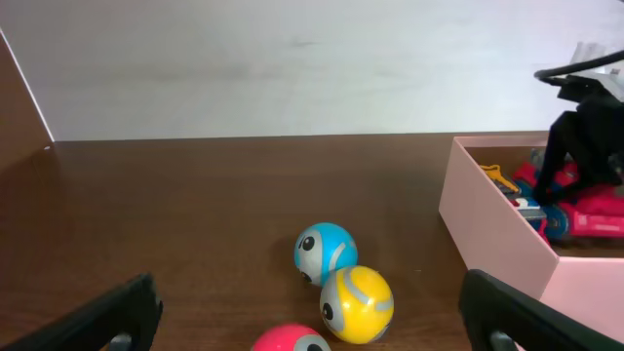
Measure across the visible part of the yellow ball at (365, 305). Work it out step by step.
True span ≈ 5.5 cm
Endpoints: (320, 305), (393, 305)
Apparent span = 393 - 320 = 73 px
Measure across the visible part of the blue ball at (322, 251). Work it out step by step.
True span ≈ 5.6 cm
Endpoints: (298, 267), (350, 235)
Apparent span = √((350 - 298)² + (267 - 235)²) = 61 px
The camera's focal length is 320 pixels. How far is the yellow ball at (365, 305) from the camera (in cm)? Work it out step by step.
Depth = focal length × true span / apparent span = 320 × 5.5 / 73 = 24.1 cm
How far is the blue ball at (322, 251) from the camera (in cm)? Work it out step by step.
Depth = focal length × true span / apparent span = 320 × 5.6 / 61 = 29.4 cm
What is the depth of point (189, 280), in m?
0.319
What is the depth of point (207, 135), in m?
0.631
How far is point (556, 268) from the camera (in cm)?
19.7
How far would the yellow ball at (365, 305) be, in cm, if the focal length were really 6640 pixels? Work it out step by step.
Depth = focal length × true span / apparent span = 6640 × 5.5 / 73 = 500.3 cm
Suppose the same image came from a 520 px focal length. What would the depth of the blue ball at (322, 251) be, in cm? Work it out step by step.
Depth = focal length × true span / apparent span = 520 × 5.6 / 61 = 47.7 cm
